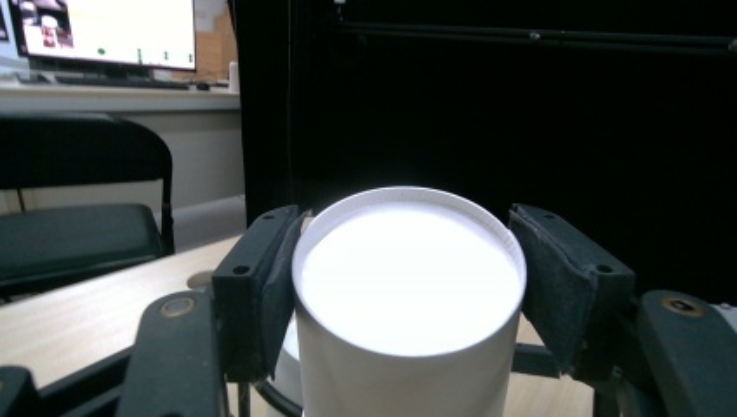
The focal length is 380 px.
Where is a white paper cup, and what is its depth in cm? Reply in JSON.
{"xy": [409, 296], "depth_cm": 8.3}
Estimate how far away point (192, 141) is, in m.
1.546
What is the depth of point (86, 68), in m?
1.462
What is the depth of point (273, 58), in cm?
137.5
